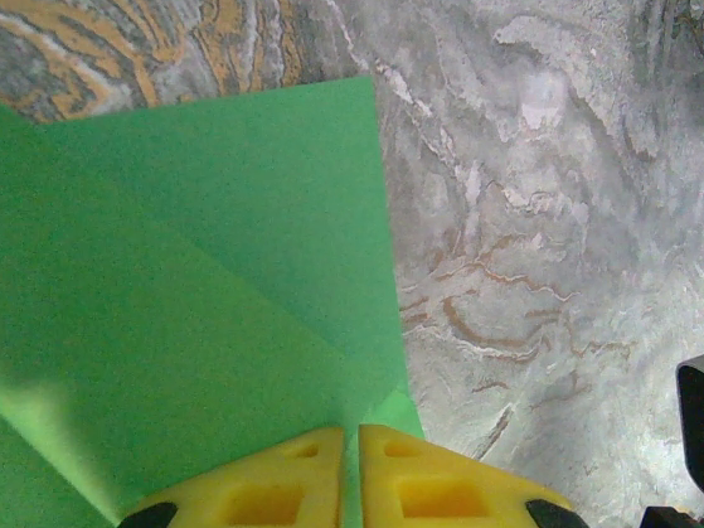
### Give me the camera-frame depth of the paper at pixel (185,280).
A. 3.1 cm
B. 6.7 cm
B

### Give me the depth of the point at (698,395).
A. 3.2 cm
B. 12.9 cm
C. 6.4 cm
B

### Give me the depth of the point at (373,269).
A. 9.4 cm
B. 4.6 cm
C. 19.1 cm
A

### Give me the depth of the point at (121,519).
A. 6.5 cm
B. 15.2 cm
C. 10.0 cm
A

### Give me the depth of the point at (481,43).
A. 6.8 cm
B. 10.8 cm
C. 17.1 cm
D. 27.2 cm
B

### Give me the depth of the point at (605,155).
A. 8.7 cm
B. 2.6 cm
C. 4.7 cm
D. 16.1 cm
D

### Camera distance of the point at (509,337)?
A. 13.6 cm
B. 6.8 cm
A

